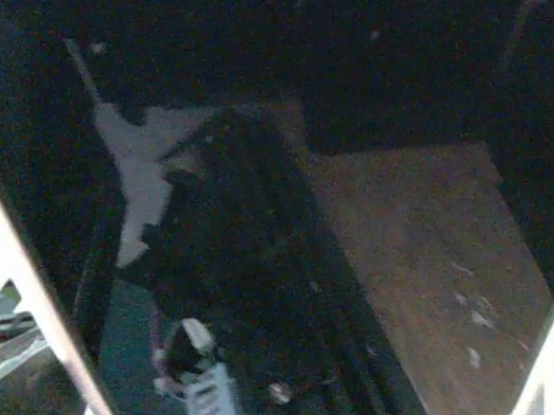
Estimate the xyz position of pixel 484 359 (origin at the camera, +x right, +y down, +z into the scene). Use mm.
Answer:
(34, 25, 91)

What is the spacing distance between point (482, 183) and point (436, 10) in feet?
0.08

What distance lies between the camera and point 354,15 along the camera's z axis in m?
0.06

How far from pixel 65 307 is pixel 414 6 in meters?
0.06

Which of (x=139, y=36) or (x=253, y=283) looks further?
(x=253, y=283)

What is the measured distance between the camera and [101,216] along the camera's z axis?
0.243 feet

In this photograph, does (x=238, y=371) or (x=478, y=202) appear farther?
(x=238, y=371)

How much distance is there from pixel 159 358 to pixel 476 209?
0.05 meters

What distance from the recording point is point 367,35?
61 mm

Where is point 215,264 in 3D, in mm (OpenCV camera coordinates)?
(-8, 8, 81)

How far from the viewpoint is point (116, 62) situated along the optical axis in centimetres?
6.4

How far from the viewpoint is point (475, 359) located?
9.1cm

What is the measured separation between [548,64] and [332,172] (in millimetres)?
30

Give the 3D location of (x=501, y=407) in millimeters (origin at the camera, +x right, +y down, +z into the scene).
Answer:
(39, 35, 98)

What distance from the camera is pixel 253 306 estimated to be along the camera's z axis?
0.09 metres

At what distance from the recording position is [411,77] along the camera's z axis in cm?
6.4

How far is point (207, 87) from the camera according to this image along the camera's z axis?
67 millimetres

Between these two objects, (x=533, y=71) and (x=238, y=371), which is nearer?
(x=533, y=71)

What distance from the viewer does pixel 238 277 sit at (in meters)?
0.08

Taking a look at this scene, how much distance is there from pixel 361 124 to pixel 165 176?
0.03 meters

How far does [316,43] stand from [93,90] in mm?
26
